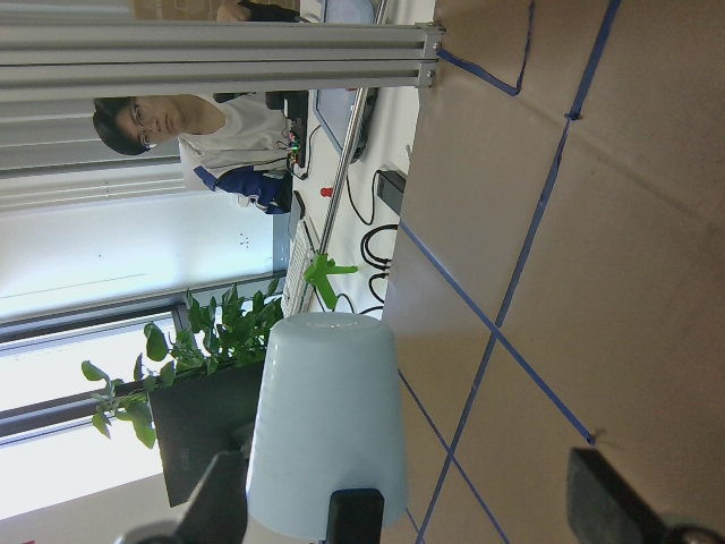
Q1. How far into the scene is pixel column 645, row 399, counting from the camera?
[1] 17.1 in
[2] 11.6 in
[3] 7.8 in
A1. 1

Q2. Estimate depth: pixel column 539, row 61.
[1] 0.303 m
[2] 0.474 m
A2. 2

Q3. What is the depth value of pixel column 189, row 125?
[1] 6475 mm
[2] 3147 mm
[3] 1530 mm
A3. 3

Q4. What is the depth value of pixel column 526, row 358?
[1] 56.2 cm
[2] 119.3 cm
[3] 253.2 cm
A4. 1

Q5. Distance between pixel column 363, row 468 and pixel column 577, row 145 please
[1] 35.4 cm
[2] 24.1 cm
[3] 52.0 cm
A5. 1

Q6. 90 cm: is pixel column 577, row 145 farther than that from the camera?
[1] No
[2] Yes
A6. 1

